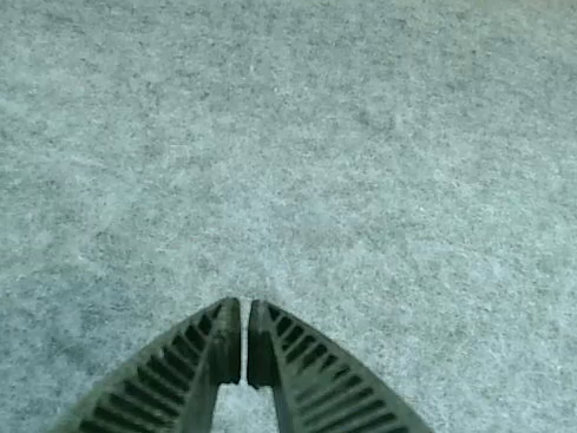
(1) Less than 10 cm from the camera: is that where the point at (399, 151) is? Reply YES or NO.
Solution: NO
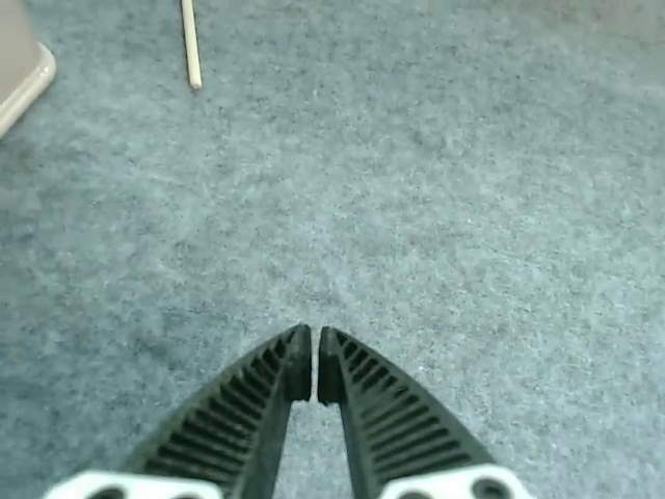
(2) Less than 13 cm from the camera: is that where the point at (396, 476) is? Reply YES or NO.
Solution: YES
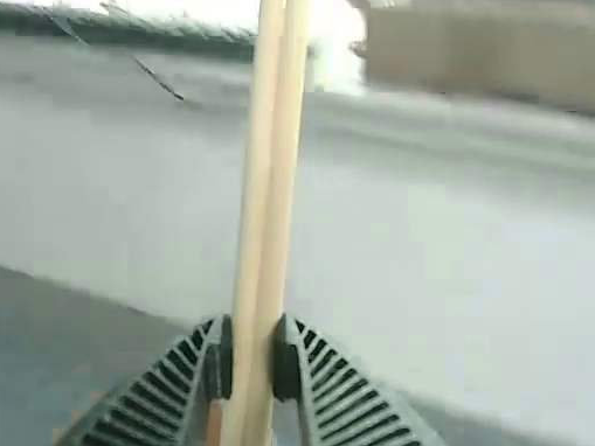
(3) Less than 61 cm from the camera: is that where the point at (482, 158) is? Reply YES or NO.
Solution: YES
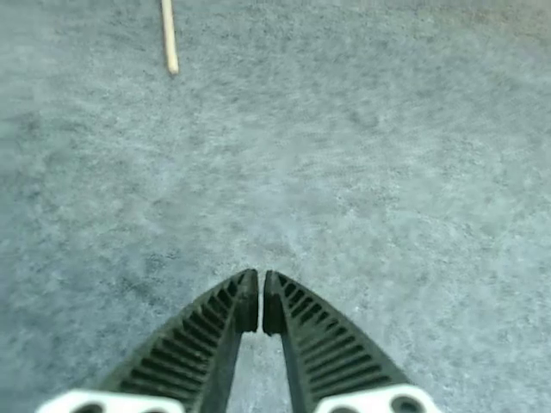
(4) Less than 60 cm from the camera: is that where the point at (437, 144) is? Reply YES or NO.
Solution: YES
